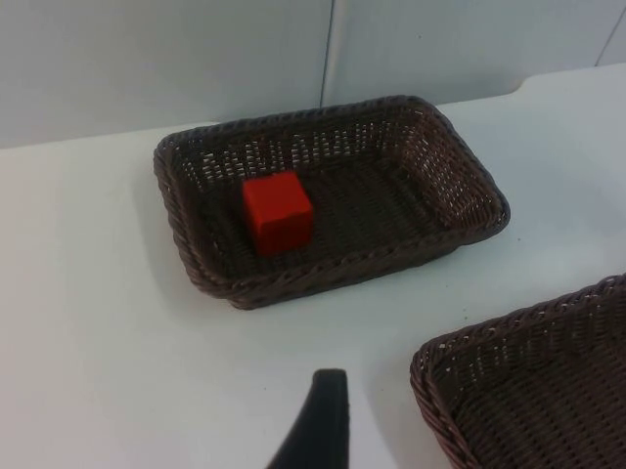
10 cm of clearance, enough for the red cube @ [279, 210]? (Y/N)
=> Y
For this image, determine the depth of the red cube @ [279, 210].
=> roughly 51.2 cm
